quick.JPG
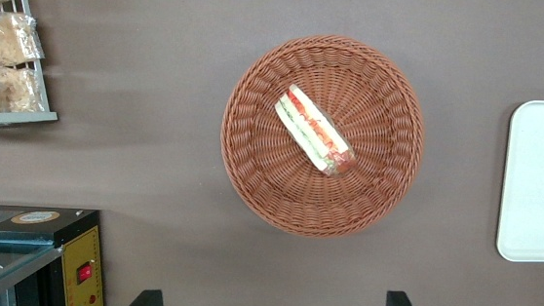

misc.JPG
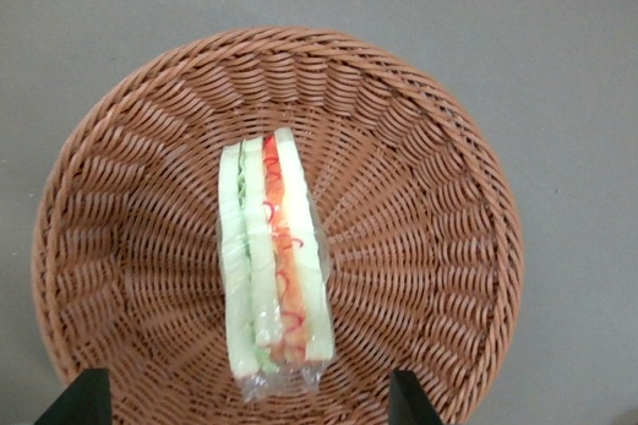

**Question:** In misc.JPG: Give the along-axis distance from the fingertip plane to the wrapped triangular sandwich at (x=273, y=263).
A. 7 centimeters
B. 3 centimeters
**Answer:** A

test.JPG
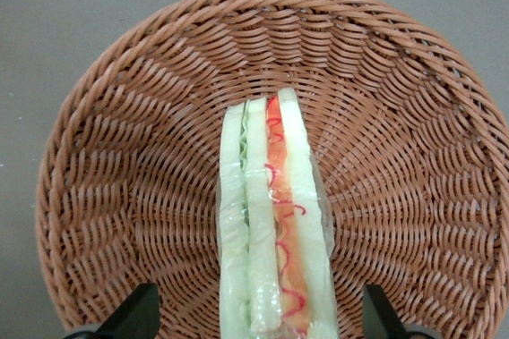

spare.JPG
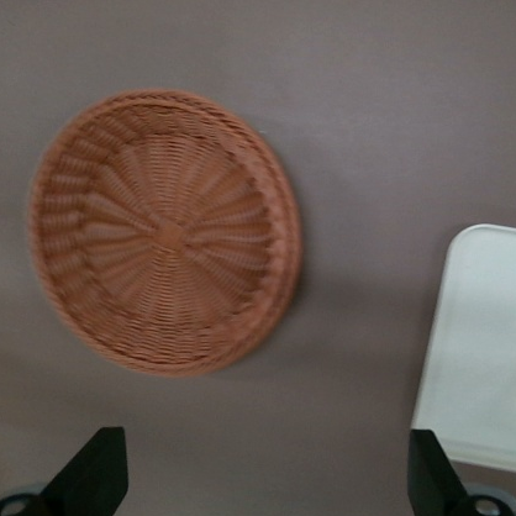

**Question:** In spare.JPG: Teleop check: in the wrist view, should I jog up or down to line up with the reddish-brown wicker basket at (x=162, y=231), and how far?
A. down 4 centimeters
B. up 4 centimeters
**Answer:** B

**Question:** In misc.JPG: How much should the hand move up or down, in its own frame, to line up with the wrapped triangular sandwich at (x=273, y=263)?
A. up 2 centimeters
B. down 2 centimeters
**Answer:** A

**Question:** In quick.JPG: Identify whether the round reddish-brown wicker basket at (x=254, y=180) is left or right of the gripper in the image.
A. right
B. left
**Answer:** B

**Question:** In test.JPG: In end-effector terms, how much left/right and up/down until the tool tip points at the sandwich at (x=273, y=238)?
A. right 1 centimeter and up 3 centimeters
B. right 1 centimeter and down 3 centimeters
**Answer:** A

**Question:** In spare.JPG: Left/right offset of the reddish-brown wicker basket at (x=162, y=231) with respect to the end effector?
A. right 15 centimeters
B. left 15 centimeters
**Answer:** B

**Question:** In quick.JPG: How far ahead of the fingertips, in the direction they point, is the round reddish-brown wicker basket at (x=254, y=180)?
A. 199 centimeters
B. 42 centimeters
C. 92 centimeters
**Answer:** B

